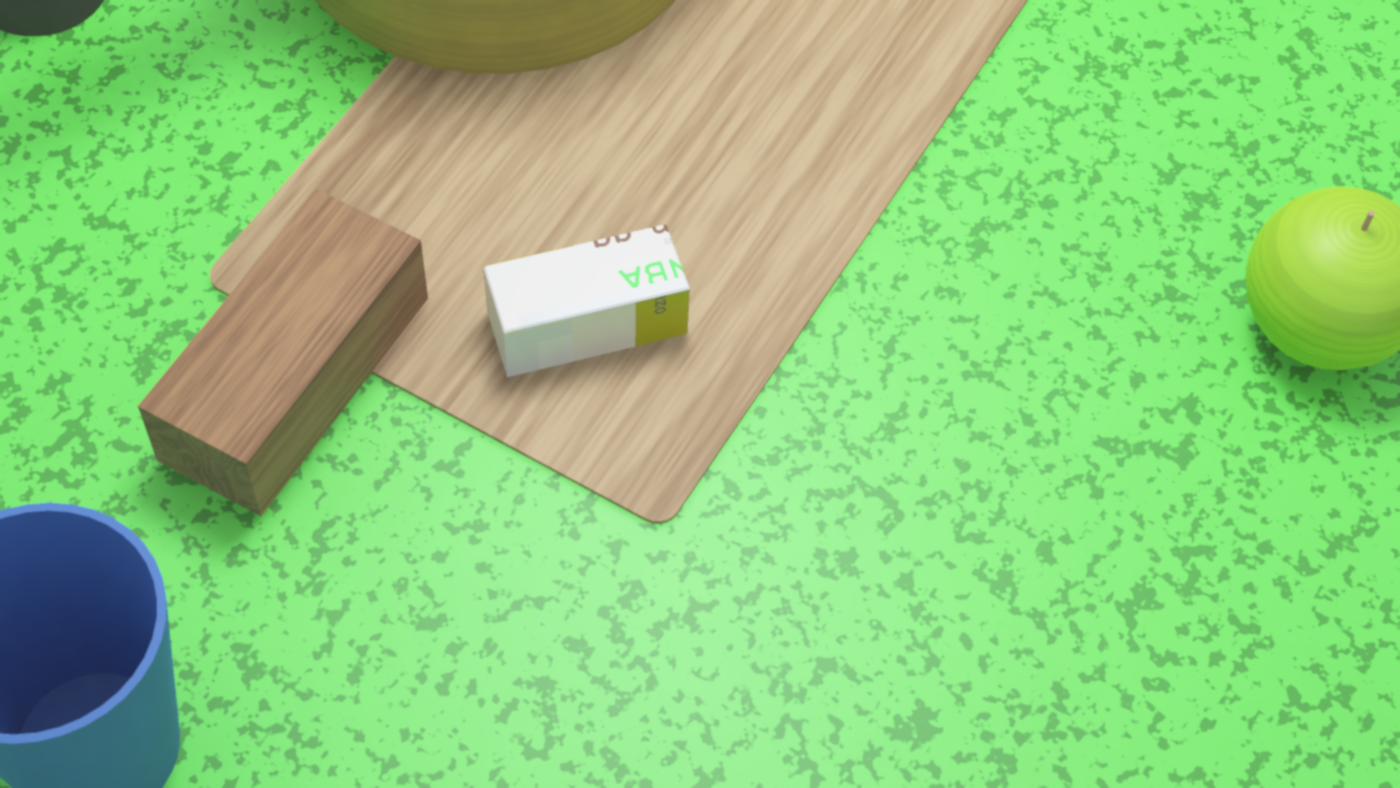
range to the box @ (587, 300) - 86.8 cm
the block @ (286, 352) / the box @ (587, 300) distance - 11.7 cm
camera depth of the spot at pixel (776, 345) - 90.0 cm
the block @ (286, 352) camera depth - 84.2 cm
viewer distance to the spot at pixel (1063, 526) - 86.3 cm
